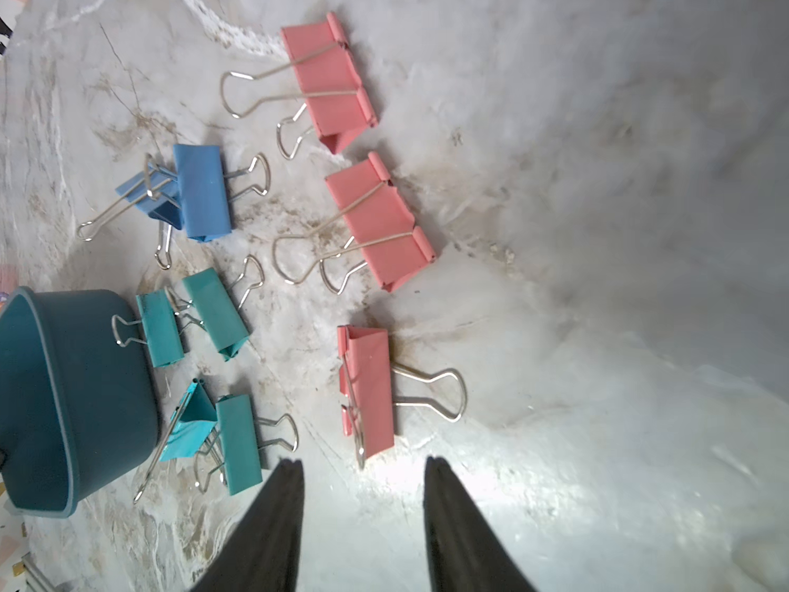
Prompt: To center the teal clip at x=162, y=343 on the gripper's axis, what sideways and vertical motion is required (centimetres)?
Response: left 14.6 centimetres / down 6.7 centimetres

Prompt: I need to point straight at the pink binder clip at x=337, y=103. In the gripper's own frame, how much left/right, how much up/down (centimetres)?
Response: left 1.3 centimetres / up 8.1 centimetres

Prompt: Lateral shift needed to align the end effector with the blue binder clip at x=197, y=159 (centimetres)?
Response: left 9.9 centimetres

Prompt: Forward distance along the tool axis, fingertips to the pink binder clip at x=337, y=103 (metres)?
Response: 0.102 metres

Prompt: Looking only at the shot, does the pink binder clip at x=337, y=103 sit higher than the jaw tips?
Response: yes

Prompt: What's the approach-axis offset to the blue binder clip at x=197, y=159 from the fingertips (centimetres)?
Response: 15.0 centimetres

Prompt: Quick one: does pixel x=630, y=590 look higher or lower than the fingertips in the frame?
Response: lower

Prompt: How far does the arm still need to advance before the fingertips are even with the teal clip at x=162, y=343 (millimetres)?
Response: 143 millimetres

